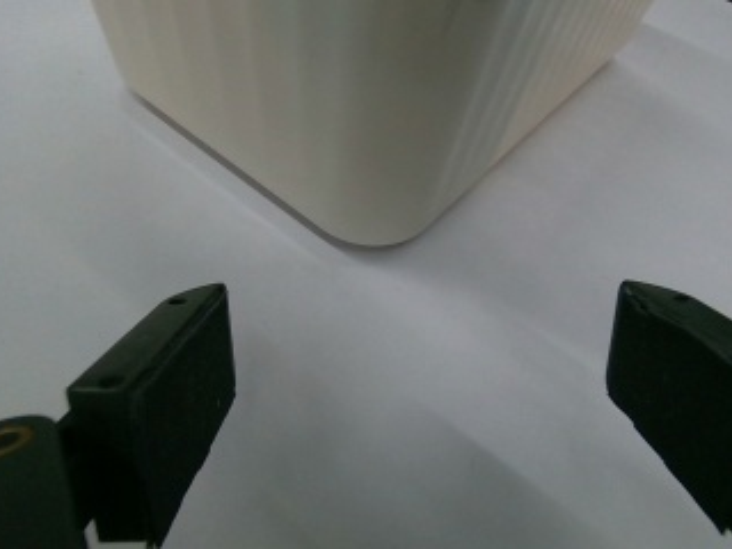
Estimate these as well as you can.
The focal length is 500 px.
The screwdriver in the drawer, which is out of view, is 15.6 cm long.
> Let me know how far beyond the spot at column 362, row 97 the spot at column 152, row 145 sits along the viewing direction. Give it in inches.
2.6in.
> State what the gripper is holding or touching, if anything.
The gripper isn't holding or touching anything.
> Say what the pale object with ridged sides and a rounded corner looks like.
It looks like a plastic bin or basket.
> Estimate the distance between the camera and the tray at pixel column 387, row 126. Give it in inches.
4.4in.
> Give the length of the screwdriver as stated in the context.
The screwdriver is 15.6 cm long.
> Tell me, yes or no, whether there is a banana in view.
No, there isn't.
